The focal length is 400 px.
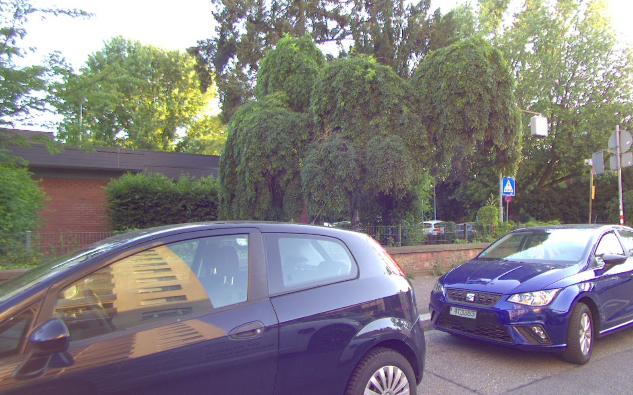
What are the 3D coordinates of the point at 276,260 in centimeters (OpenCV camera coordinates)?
(-38, 58, 381)

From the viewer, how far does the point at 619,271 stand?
4.63m

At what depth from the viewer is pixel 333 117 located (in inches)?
379

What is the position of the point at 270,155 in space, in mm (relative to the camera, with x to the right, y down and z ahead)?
(-1139, -992, 9905)

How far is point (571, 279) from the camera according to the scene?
4054mm

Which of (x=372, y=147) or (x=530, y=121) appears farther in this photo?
(x=530, y=121)

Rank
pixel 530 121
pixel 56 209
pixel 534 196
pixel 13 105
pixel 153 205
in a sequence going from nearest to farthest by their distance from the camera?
pixel 13 105 < pixel 153 205 < pixel 56 209 < pixel 530 121 < pixel 534 196

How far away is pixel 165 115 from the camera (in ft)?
164

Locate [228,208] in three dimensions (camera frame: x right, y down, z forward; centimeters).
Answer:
(-243, 28, 1110)

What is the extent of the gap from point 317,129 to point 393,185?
2.43m

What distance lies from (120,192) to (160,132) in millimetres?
32511

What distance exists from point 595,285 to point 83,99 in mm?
11041

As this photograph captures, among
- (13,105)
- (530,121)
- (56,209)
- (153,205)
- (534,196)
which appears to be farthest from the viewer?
(534,196)

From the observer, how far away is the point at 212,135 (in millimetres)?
44654

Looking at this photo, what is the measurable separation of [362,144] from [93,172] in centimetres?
1147

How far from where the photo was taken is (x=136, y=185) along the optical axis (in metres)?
13.5

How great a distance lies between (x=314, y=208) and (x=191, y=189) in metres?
7.19

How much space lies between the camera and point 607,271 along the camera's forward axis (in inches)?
179

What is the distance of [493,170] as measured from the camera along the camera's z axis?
10.2 m

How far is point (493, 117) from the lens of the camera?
29.6 ft

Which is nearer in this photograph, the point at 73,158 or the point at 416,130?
the point at 416,130

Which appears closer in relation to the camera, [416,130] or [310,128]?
[416,130]

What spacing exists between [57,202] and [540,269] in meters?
15.9
